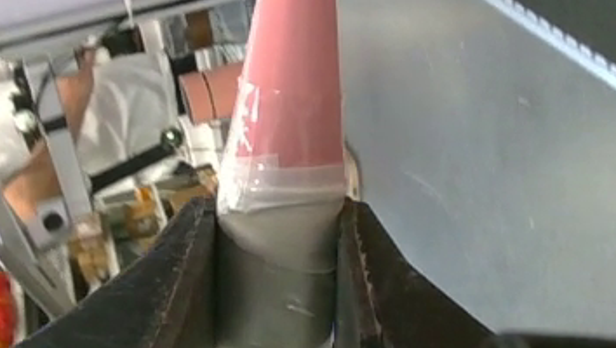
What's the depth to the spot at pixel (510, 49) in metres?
0.441 meters
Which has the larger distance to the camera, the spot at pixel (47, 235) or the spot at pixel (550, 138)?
The spot at pixel (47, 235)
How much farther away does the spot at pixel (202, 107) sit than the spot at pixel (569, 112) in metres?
0.567 meters
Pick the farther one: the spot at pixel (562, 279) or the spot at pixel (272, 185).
The spot at pixel (562, 279)
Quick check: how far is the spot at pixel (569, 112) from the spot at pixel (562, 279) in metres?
0.120 meters
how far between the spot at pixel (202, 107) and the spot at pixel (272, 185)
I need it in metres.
0.862 meters
